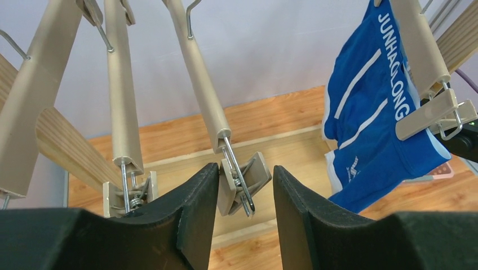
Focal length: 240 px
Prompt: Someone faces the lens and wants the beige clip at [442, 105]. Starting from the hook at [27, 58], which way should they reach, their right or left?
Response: Left.

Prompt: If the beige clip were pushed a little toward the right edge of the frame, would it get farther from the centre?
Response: Yes.

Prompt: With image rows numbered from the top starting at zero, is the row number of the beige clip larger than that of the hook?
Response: Yes.

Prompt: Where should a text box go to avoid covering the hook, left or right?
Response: Right.

